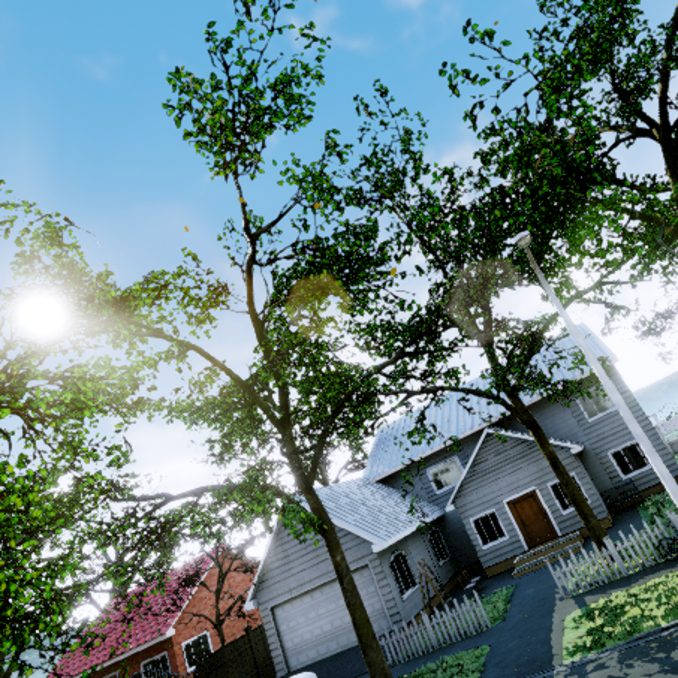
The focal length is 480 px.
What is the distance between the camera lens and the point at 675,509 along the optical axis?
16.5 meters

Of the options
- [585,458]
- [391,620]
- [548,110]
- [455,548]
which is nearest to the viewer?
[548,110]

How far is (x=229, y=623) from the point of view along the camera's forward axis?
31.6 m

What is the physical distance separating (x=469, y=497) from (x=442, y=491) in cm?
371

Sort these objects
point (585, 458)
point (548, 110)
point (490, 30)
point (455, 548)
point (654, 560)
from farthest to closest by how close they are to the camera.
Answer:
1. point (455, 548)
2. point (585, 458)
3. point (654, 560)
4. point (548, 110)
5. point (490, 30)

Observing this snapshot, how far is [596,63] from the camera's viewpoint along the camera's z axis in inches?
453

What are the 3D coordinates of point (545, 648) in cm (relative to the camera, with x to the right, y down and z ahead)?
(522, 763, 1196)

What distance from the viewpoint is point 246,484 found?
13005mm

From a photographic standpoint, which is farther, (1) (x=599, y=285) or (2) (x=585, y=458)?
(2) (x=585, y=458)

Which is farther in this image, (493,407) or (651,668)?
(493,407)

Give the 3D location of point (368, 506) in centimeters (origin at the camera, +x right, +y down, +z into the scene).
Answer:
(162, 777, 2315)

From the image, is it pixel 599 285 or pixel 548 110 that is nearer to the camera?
pixel 548 110

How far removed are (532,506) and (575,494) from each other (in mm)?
5607

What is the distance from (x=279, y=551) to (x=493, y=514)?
9733 millimetres

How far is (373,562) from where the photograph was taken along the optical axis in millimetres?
19522

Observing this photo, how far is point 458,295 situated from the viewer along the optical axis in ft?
48.0

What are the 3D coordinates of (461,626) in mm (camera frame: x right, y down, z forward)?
(4387, 9833, 16921)

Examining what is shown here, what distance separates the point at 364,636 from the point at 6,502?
412 inches

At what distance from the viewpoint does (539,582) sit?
1716cm

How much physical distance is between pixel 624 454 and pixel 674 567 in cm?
1112

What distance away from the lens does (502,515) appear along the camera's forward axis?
72.2 ft

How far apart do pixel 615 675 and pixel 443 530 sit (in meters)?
17.3

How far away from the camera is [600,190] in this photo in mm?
6432
